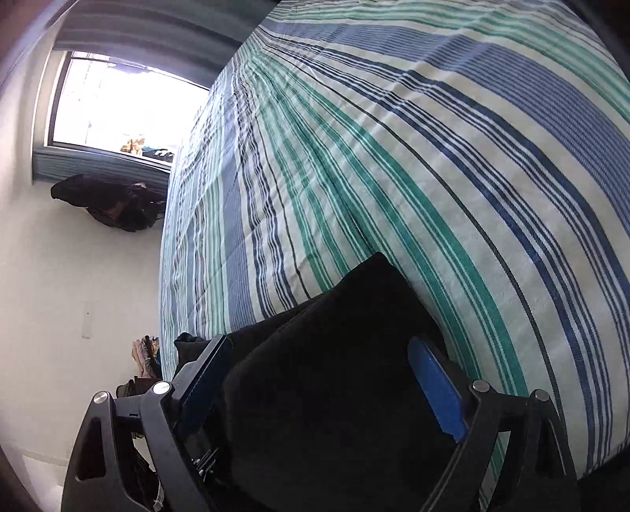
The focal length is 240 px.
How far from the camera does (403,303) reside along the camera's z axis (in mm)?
131

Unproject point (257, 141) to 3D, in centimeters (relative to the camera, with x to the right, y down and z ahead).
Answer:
(-9.9, -21.2, 34.9)

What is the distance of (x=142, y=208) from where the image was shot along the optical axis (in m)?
1.895

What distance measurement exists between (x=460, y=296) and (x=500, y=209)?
0.053 metres

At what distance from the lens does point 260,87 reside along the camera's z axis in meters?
0.436

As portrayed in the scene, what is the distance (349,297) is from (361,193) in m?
0.081

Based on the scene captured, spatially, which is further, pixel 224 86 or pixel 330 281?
pixel 224 86

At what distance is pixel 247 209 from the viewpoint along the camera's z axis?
1.050ft

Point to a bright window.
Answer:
(117, 106)

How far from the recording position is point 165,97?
1.840m

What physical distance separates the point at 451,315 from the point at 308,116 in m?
0.276

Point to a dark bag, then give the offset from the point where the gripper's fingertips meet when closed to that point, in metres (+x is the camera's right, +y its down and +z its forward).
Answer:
[114,201], offset (-1.938, -0.707, 1.501)

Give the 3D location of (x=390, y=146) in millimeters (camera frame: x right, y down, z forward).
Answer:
(56, -96, 163)

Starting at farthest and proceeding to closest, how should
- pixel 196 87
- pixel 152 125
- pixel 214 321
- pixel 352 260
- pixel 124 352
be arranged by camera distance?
pixel 152 125 > pixel 196 87 > pixel 124 352 > pixel 214 321 > pixel 352 260

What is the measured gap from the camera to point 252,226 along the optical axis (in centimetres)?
29.8

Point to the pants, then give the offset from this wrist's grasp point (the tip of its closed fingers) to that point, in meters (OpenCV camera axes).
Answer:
[354, 354], offset (0.022, 0.016, 0.017)

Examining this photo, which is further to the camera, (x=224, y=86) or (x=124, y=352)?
(x=124, y=352)

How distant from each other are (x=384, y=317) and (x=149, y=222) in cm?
269.9

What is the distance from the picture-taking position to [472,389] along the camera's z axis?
0.064m

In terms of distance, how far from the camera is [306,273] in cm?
20.2
